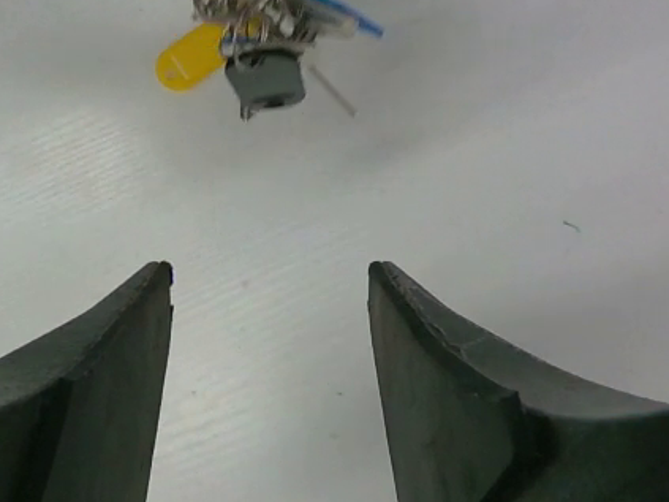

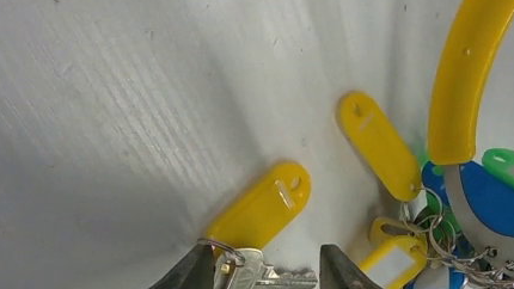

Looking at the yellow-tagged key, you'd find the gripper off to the left in this shot.
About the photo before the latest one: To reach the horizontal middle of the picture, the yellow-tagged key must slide right.
